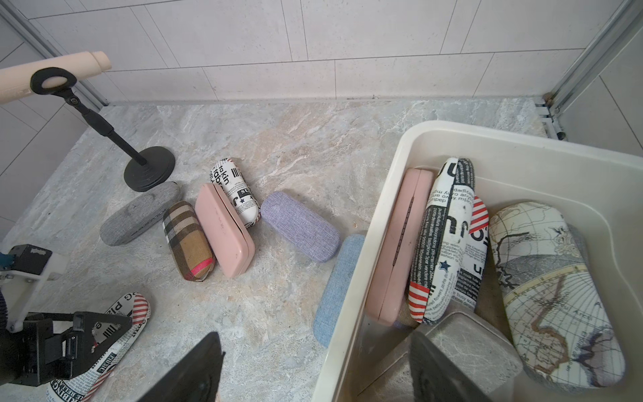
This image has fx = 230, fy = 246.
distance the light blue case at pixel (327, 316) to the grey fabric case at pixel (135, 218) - 41 cm
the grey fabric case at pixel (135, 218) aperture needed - 6 cm
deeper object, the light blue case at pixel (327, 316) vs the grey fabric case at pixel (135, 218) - The grey fabric case
